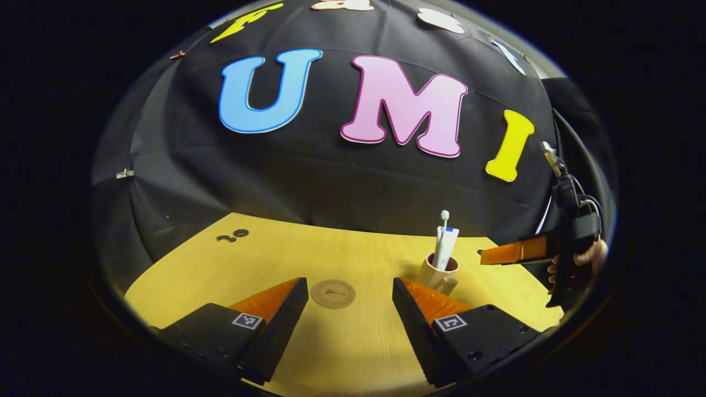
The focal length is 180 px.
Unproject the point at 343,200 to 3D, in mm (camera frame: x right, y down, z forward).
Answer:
(-26, -7, 526)

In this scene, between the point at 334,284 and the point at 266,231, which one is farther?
the point at 266,231

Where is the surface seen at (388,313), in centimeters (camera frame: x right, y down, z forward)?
(6.7, 23.6, 26.5)

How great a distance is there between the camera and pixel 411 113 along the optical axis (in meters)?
0.397

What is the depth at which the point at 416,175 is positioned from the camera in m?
0.484

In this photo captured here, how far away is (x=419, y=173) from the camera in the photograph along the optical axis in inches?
18.94

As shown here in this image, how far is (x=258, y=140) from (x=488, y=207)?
820mm

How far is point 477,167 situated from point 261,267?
0.698 m

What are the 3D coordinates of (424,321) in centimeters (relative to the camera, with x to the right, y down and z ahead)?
(4.4, 8.2, 7.7)

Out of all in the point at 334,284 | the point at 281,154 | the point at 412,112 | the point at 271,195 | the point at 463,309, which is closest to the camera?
the point at 463,309

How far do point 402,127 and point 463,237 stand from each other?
536 millimetres

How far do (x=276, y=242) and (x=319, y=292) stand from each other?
8.62 inches

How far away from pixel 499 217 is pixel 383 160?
57.3 centimetres

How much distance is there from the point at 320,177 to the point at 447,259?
40.0 cm

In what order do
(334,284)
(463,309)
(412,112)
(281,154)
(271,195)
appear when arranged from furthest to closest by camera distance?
(271,195), (281,154), (412,112), (334,284), (463,309)

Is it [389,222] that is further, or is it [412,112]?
[389,222]

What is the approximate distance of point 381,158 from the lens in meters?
0.465

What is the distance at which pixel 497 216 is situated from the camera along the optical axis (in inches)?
21.60

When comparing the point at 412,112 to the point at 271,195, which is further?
the point at 271,195

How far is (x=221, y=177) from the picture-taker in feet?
1.519

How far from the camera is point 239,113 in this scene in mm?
367

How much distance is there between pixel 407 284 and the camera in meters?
0.134

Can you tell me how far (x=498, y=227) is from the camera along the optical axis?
572mm
